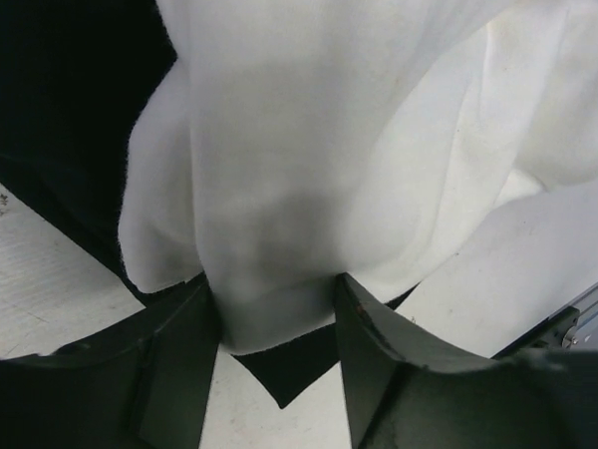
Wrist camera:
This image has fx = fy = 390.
estimated depth of the spot at pixel (x=339, y=291) ... 13 cm
depth of the spot at pixel (x=459, y=85) ... 14 cm
far object the spot at pixel (x=139, y=383) vs the spot at pixel (x=315, y=41) ... the spot at pixel (x=315, y=41)
the spot at pixel (x=315, y=141) observed depth ... 11 cm
range to the spot at pixel (x=340, y=245) ... 13 cm
distance camera to the spot at pixel (x=105, y=308) ... 17 cm
